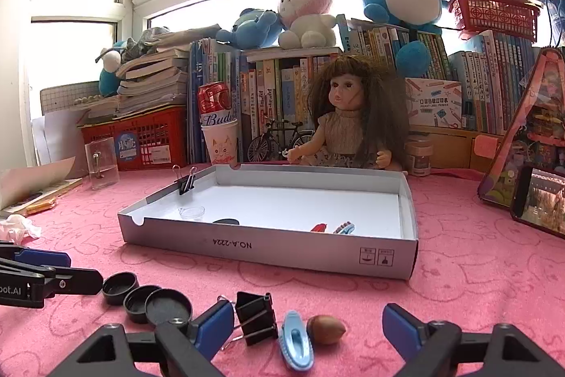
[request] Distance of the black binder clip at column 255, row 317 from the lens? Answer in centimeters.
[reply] 17.0
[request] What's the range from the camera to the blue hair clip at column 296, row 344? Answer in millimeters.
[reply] 167
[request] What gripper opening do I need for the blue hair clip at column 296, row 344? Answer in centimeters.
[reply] 1.8
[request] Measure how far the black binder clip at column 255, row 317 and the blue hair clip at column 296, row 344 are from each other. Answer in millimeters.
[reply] 29
